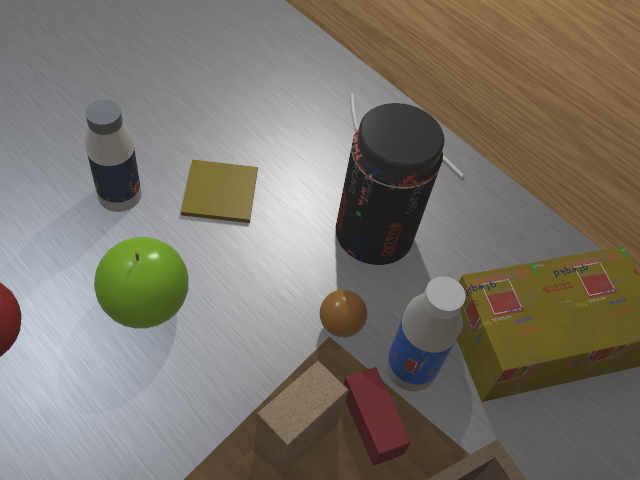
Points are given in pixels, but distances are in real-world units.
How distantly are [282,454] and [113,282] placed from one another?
0.643 ft

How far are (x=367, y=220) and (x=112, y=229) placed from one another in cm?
24.9

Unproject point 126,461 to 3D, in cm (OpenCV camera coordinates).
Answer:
(-15.5, 17.7, 58.9)

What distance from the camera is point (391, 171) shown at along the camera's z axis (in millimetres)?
604

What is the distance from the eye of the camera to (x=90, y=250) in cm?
69.7

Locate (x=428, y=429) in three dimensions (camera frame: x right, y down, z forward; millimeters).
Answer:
(92, 161, 628)

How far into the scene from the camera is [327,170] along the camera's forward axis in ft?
2.566

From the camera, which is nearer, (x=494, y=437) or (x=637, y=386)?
(x=494, y=437)

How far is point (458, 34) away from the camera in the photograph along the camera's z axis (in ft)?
3.015

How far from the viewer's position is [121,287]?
0.603 meters

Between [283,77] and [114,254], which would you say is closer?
[114,254]

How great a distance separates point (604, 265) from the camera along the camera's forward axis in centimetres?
66.6

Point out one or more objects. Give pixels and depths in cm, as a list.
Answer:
- tile (220,191): 74.4 cm
- jar (388,182): 61.1 cm

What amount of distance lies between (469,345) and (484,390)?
0.041 m

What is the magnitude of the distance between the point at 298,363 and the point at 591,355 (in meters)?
0.250

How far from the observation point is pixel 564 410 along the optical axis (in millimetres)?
652

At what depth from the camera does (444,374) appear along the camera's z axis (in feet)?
2.167

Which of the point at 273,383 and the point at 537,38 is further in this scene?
the point at 537,38
